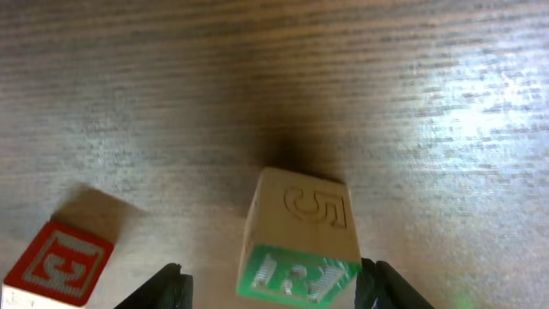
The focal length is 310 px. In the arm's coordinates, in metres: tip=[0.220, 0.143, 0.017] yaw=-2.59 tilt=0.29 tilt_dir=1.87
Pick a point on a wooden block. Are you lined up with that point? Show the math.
Wooden block: at (53, 277)
Going straight down, the gripper lands at: (256, 281)
Error right in the image ≈ -0.080 m
Error up in the image ≈ -0.021 m
Image right, in the arm's axes = (cos(yaw), sin(yaw)) = (cos(-2.59), sin(-2.59)) = (-0.852, -0.524)
Image up, in the arm's axes = (-sin(yaw), cos(yaw)) = (0.524, -0.852)
Move = error right × image right + error up × image up = -0.080 × (-0.852, -0.524) + (-0.021) × (0.524, -0.852) = (0.057, 0.060) m
Goal = tip + move = (0.220, 0.143) + (0.057, 0.060) = (0.277, 0.203) m
Distance to move = √(0.057² + 0.060²) = 0.083 m
Lined up (within 0.02 m)? 0.083 ≥ 0.02, so no
